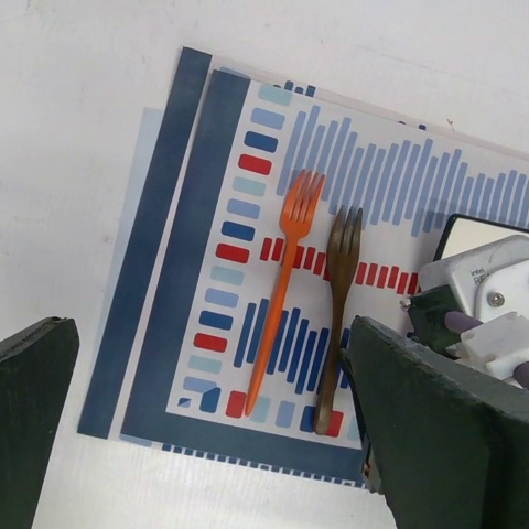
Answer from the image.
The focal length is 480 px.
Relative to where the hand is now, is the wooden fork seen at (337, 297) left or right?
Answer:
Right.
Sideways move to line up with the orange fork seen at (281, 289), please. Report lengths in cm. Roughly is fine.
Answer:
Right: 5 centimeters.
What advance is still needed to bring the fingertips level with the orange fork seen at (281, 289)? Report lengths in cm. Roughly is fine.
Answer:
12 centimeters.
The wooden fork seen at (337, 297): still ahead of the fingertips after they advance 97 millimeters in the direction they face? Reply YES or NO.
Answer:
YES.
